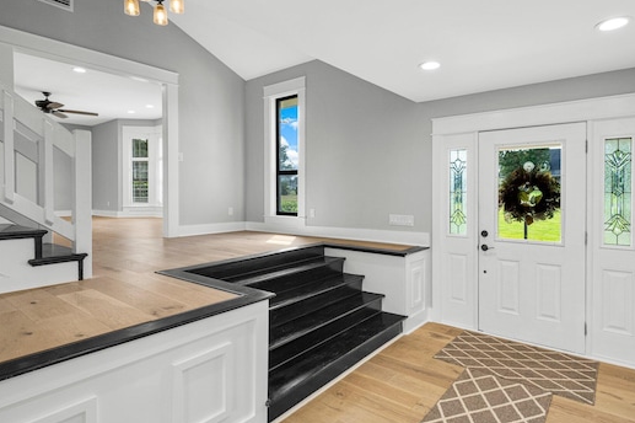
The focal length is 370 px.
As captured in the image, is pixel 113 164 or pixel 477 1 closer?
pixel 477 1

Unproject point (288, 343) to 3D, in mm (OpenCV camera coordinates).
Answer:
(-208, 971, 2803)

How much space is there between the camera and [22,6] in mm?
3707

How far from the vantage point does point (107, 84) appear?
6.71m

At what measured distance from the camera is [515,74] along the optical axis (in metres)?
3.02

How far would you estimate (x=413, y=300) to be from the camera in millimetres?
3835

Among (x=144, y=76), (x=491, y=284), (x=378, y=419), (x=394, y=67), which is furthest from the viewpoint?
(x=144, y=76)

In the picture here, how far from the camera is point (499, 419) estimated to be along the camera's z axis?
2315 mm

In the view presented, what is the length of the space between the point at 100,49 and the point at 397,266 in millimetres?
4045

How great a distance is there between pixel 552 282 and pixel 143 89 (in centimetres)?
709

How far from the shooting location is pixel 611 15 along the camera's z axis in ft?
6.47

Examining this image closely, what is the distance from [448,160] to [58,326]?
11.4ft

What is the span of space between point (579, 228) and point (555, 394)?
1.43 metres

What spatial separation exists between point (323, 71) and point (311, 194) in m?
1.64

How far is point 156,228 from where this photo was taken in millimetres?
6949

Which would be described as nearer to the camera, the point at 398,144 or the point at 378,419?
the point at 378,419

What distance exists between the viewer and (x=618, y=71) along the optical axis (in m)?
2.87

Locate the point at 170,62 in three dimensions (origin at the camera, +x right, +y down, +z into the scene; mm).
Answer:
(-1922, -1971, 4967)

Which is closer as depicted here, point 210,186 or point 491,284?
point 491,284

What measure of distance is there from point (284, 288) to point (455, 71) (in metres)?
2.38

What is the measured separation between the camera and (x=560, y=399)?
8.25ft

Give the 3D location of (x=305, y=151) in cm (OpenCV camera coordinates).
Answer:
(-16, -83, 511)

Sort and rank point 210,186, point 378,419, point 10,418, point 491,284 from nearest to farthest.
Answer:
point 10,418, point 378,419, point 491,284, point 210,186
